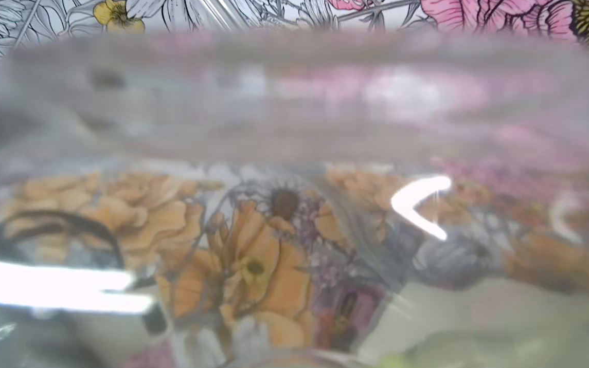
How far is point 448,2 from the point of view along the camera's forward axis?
1.085ft

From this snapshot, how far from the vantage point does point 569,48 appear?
0.917 feet

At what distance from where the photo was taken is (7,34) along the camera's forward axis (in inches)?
23.63

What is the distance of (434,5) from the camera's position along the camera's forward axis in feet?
1.128

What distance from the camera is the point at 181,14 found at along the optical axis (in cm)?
62.7

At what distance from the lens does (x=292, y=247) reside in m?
0.178

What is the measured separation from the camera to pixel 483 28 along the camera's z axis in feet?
1.051

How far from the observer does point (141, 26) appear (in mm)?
628

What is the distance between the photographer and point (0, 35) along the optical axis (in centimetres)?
59.9
